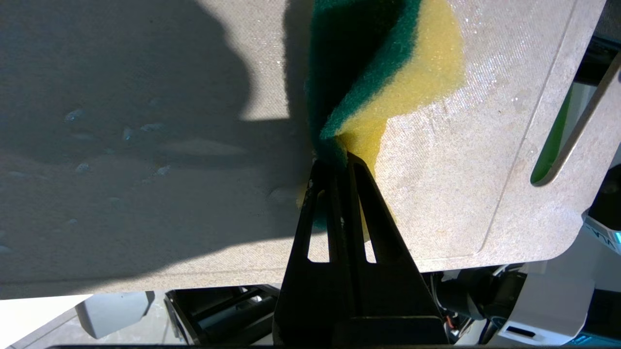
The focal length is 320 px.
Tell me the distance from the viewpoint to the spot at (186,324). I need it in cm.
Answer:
Approximately 54.0 centimetres.
